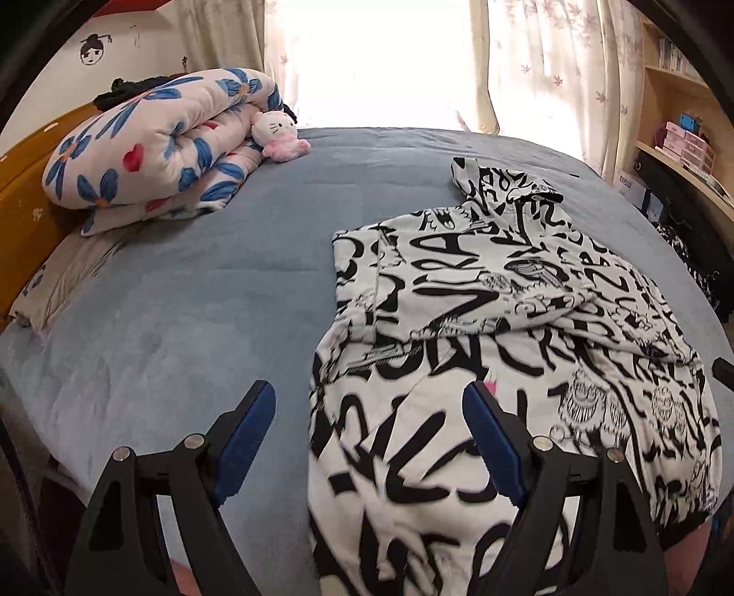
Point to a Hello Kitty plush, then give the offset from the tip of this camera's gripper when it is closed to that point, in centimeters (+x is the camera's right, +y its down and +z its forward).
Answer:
(278, 133), offset (-27.5, -59.5, 59.7)

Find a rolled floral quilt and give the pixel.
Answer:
(152, 142)

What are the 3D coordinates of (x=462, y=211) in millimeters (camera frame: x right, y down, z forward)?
(187, -199, 507)

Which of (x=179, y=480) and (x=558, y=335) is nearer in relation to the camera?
(x=179, y=480)

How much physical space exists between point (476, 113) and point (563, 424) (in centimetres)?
132.3

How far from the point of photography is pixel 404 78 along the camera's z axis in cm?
92.3

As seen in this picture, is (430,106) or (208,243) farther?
(430,106)

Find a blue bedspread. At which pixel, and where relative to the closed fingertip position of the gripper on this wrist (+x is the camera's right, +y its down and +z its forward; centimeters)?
(207,298), offset (-23.9, -5.6, 24.8)

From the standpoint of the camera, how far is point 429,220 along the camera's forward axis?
1.618ft

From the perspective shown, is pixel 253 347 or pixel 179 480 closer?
pixel 179 480

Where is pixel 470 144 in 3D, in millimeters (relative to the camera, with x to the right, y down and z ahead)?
(397, -640, 888)

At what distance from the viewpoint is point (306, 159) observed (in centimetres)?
77.1

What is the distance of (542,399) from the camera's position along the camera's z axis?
233 millimetres

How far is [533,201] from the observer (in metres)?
0.51

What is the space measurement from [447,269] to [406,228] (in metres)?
0.14

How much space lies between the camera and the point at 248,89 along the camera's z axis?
0.57 meters

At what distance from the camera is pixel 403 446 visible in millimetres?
222

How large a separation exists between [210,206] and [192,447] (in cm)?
69.6

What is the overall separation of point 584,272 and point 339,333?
440mm

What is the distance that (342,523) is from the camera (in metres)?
0.16
